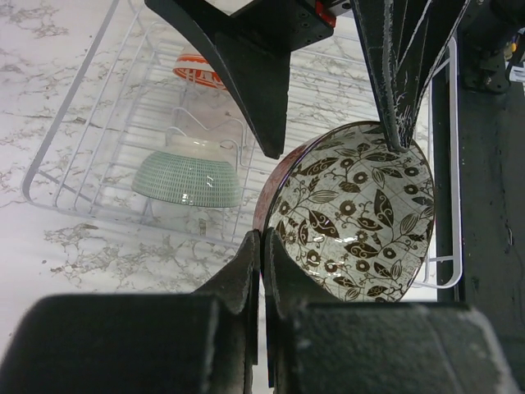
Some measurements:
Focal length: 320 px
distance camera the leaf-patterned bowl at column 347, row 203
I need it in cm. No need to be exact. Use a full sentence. Seen from the camera, the leaf-patterned bowl at column 347, row 203 lies at a depth of 21 cm.
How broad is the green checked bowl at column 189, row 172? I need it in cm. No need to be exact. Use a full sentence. The span of the green checked bowl at column 189, row 172 from edge to edge is 9 cm.
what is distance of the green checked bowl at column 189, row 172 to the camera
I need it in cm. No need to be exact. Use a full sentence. Along the camera's viewing axis, the green checked bowl at column 189, row 172 is 29 cm out.
